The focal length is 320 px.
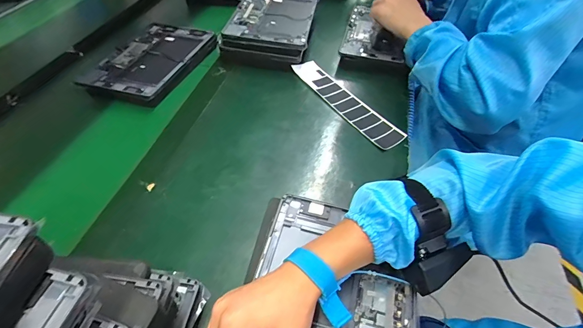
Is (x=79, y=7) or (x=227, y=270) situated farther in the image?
(x=79, y=7)

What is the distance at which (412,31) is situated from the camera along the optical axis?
58.3 centimetres

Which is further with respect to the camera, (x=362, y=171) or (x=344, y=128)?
(x=344, y=128)

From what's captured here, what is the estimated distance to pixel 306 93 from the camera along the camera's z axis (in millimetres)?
597

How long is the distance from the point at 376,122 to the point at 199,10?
1.973 feet

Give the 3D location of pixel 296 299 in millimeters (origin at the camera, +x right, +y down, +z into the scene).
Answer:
(4, 110, 259)

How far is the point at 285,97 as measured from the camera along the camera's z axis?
1.950 ft

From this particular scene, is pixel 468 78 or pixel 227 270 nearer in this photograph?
pixel 227 270

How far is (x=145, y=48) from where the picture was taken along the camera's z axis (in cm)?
65.2

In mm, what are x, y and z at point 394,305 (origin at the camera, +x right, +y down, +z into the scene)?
(105, 144, 323)

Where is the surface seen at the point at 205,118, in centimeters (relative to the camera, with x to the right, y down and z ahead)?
(-14.6, -7.7, 54.2)

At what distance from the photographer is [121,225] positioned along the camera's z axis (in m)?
0.403

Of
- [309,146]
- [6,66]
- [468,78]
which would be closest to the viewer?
[468,78]

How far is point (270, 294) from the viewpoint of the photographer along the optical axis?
0.842 ft

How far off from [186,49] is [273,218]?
44.4 centimetres

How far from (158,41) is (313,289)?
62.3 cm

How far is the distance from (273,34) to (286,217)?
0.411 m

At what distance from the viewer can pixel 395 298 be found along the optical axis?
1.078ft

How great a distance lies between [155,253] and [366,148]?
33.4cm

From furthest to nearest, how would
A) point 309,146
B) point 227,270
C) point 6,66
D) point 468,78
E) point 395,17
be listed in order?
1. point 6,66
2. point 395,17
3. point 309,146
4. point 468,78
5. point 227,270

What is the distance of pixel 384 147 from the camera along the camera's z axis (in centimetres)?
50.2

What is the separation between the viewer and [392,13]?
1.938 feet

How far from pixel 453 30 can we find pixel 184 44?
0.507 metres
